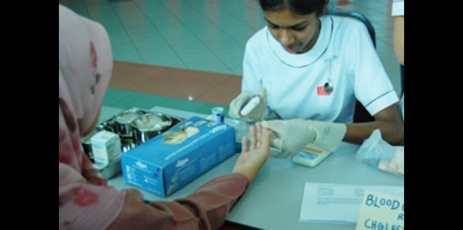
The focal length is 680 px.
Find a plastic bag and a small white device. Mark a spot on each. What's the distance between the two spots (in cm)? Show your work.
Plastic bag: pixel (382, 155), depth ≈ 143.1 cm
Small white device: pixel (311, 156), depth ≈ 147.7 cm
Difference in the image plane ≈ 14.5 cm
Depth difference = 147.7 − 143.1 = 4.6 cm
Straight-line distance = √(difference in the image plane² + depth difference²) = √(14.5² + 4.6²) = 15.2 cm
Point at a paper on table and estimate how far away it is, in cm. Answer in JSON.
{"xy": [337, 202], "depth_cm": 132.3}
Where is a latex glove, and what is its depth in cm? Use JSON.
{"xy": [303, 134], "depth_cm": 146.9}
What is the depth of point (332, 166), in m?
1.46
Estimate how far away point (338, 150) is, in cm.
152.2
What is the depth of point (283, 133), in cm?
145.5
